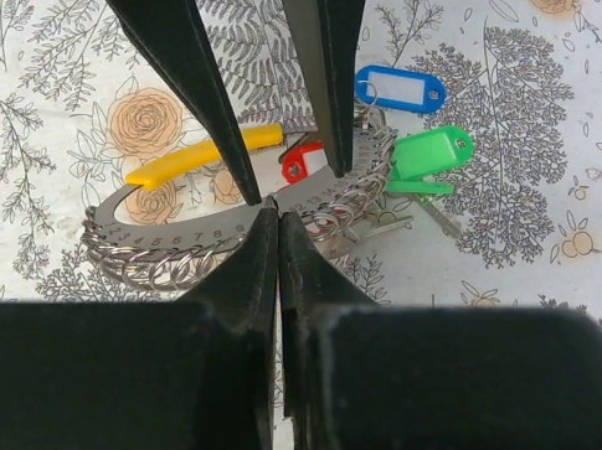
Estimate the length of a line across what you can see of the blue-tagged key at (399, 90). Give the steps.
True span ~ 2.1 cm
Opposite edges: (396, 108), (403, 70)
Span in pixels = sqrt((403 - 396)**2 + (108 - 70)**2) = 39 px
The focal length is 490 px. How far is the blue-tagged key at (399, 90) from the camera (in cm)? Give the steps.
Distance = focal length * true span / span in pixels = 490 * 2.1 / 39 = 26.4 cm
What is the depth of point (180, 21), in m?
0.112
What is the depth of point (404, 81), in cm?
25.6
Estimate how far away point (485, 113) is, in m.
0.255
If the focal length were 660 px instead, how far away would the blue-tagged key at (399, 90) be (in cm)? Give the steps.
Distance = focal length * true span / span in pixels = 660 * 2.1 / 39 = 35.5 cm
